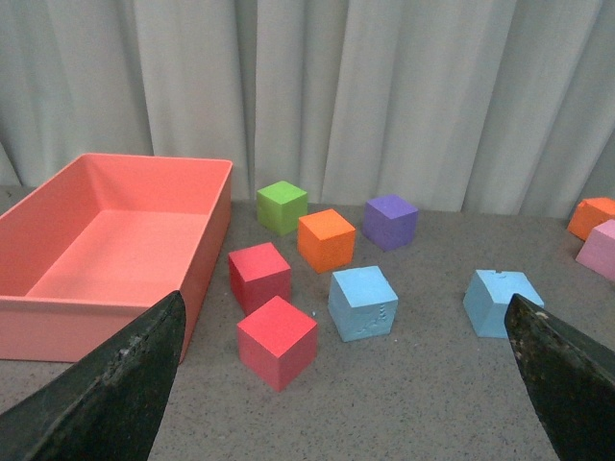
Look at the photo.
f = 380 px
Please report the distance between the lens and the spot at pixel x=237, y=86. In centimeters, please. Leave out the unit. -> 61.6
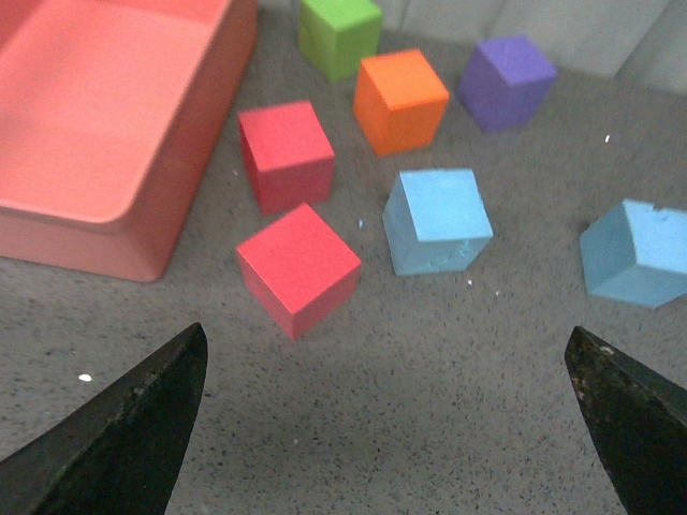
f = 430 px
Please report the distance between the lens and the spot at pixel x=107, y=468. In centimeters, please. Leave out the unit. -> 6.5
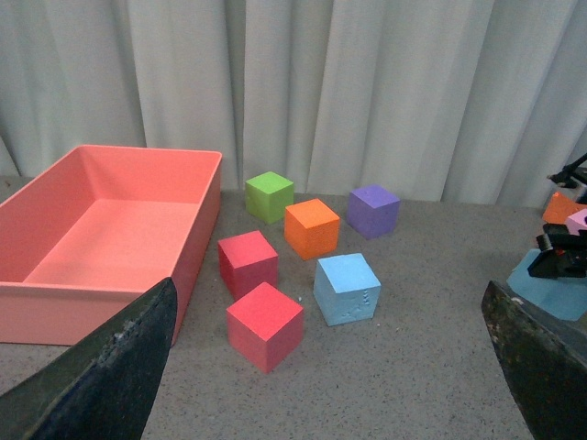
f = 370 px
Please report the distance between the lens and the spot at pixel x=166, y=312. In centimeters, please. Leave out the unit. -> 9.2
